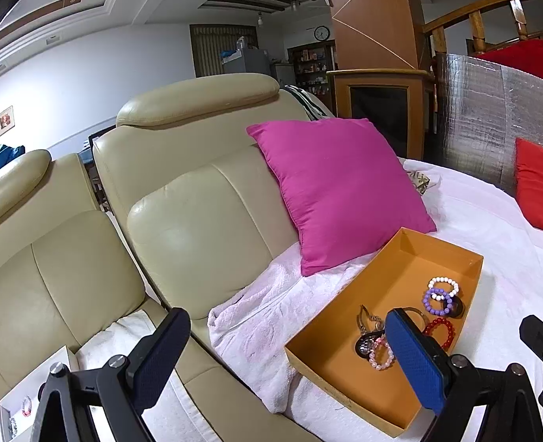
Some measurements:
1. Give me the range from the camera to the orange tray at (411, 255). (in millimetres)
466
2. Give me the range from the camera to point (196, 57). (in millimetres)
3441
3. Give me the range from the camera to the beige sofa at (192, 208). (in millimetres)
479
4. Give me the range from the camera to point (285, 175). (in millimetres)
503
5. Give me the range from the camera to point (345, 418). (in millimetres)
242
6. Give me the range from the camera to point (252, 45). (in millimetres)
3992
